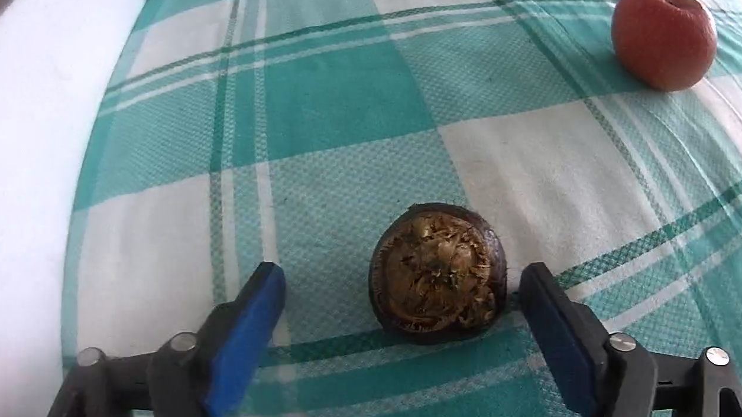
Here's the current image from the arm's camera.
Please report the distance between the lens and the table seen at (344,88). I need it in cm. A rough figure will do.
The depth is 17 centimetres.
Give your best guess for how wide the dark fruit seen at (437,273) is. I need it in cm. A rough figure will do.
roughly 4 centimetres
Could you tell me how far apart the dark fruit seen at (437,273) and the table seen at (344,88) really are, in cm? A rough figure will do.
About 11 centimetres apart.
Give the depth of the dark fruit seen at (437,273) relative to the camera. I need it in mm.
The dark fruit seen at (437,273) sits about 95 millimetres away.
